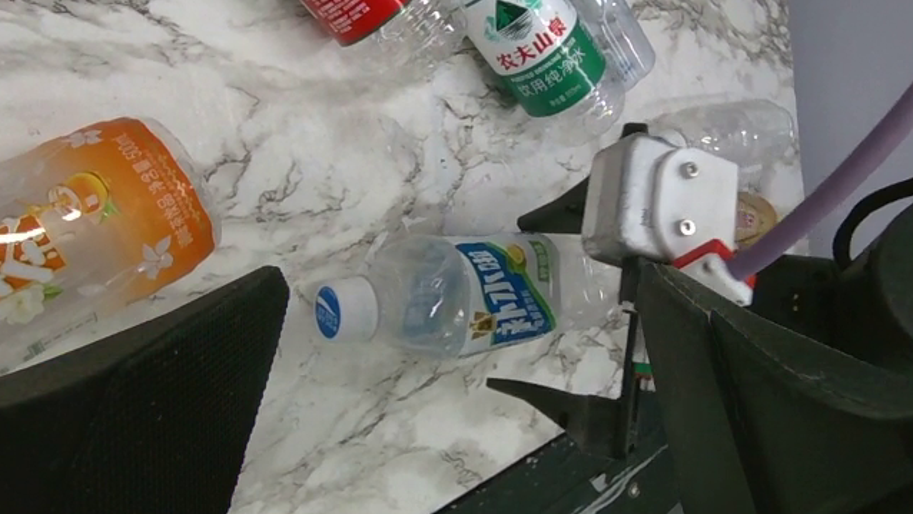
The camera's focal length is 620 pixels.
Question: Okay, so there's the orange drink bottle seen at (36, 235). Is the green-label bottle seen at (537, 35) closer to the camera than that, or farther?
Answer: Farther.

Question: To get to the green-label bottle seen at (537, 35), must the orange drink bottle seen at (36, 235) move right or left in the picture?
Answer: Right.

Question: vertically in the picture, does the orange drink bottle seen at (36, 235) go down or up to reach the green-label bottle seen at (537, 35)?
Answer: Up.

